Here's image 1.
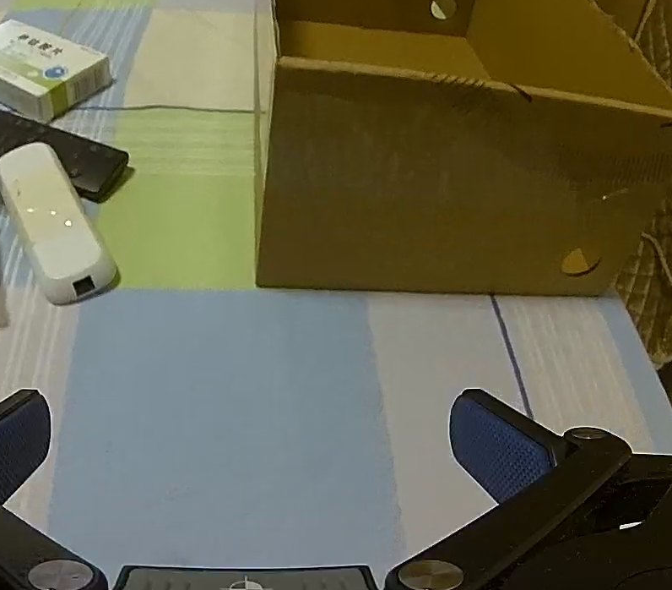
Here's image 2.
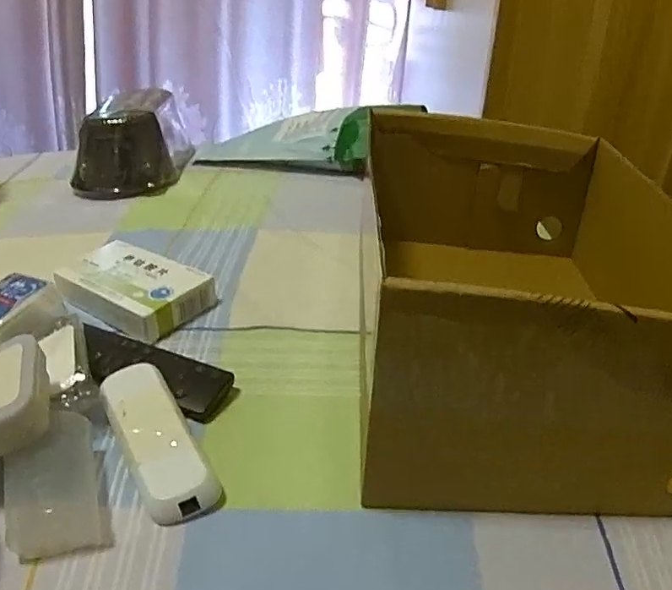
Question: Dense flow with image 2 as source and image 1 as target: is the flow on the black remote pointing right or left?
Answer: Left.

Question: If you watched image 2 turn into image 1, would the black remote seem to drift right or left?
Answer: Left.

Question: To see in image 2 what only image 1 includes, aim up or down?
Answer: Down.

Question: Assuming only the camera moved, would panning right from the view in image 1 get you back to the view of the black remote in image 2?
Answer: No.

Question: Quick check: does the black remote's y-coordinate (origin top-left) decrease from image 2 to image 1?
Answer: Yes.

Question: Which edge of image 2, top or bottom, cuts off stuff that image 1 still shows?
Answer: Bottom.

